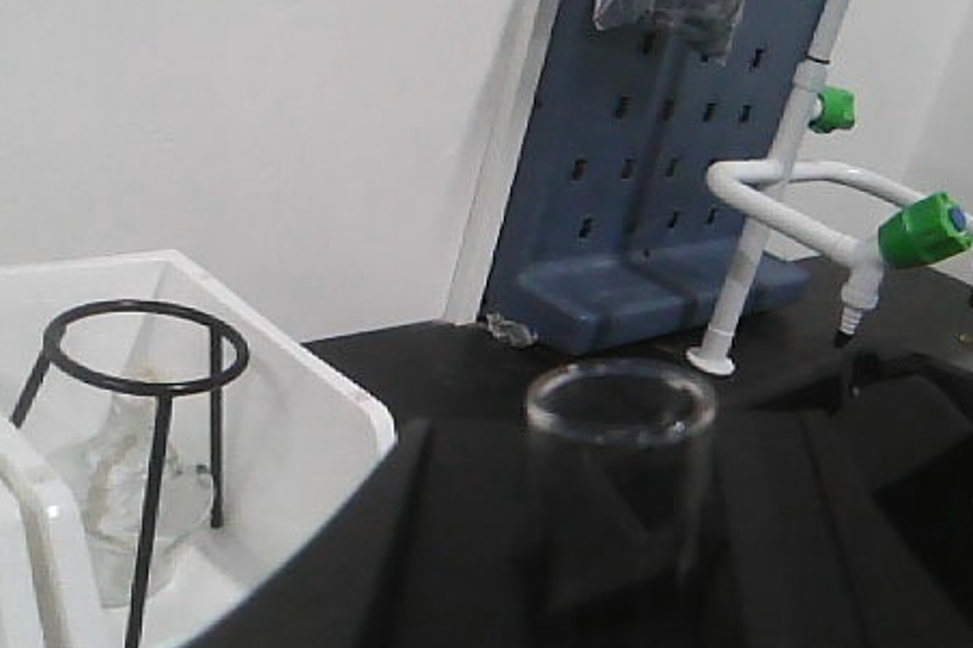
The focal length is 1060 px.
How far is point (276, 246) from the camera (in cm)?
72.6
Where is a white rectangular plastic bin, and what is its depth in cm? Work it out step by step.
Pixel: (306, 435)
Edge pixels: (13, 490), (335, 372)
Apparent span = √((335 − 13)² + (490 − 372)²) = 343 px
Actual span ≈ 14.9 cm
Distance from the camera = focal length × actual span ÷ apparent span = 1060 × 14.9 ÷ 343 = 46.0 cm
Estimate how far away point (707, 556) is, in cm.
9.2
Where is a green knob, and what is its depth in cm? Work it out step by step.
Pixel: (924, 233)
Edge pixels: (881, 252), (963, 215)
Apparent span = √((963 − 881)² + (252 − 215)²) = 90 px
Actual span ≈ 5.6 cm
Distance from the camera = focal length × actual span ÷ apparent span = 1060 × 5.6 ÷ 90 = 66.0 cm
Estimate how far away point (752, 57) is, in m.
1.019
